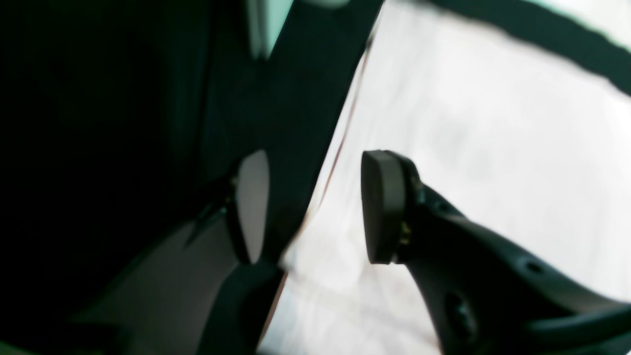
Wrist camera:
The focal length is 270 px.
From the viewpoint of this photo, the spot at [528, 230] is 8.8 inches away.
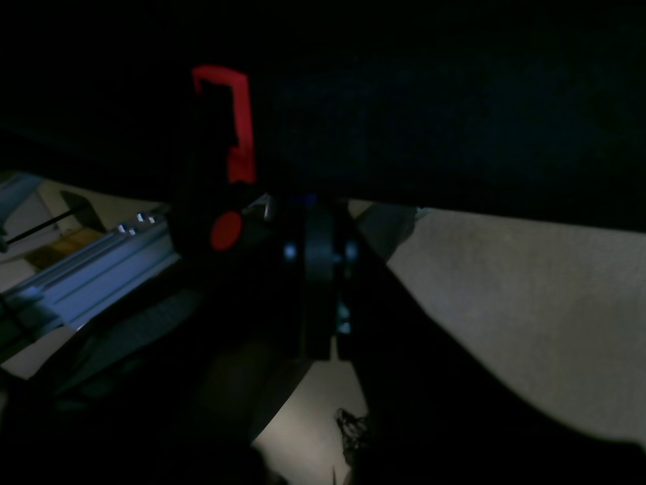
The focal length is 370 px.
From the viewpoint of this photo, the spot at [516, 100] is 3.7 inches away.
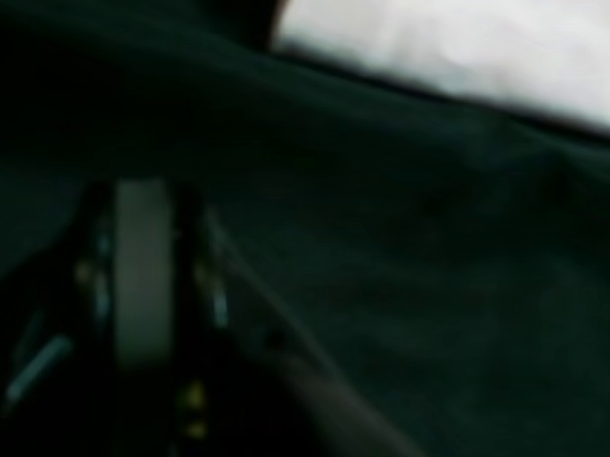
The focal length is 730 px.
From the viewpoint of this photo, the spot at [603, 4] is 7.8 inches away.
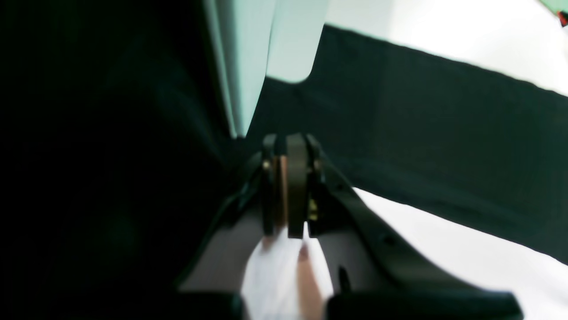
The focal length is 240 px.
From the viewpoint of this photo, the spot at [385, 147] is 12.4 inches away.
